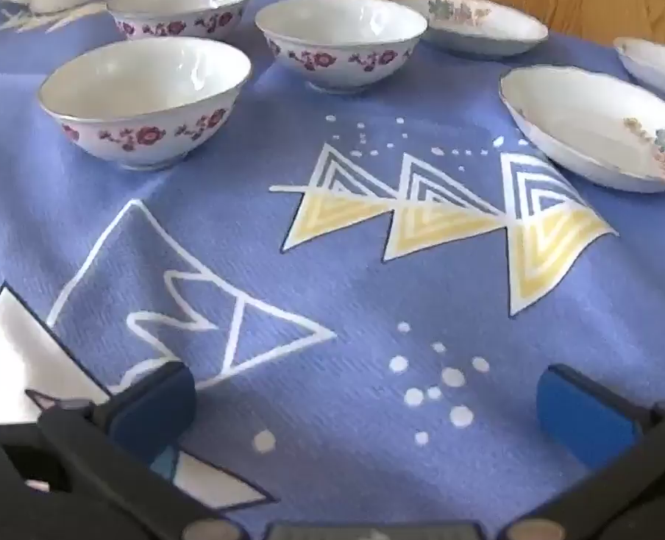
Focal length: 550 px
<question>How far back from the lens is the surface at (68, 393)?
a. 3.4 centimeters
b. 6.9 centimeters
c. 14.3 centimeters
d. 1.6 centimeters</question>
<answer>c.</answer>
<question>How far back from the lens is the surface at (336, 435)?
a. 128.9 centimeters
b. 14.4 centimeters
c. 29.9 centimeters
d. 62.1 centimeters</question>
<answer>b.</answer>
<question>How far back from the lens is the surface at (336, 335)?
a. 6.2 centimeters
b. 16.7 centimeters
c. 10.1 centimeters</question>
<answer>b.</answer>
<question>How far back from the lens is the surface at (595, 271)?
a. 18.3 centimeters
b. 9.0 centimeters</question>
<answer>a.</answer>
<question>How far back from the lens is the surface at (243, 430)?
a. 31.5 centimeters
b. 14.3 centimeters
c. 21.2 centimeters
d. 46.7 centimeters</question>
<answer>b.</answer>
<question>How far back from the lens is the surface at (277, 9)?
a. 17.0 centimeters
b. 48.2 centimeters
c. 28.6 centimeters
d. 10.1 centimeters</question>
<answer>c.</answer>
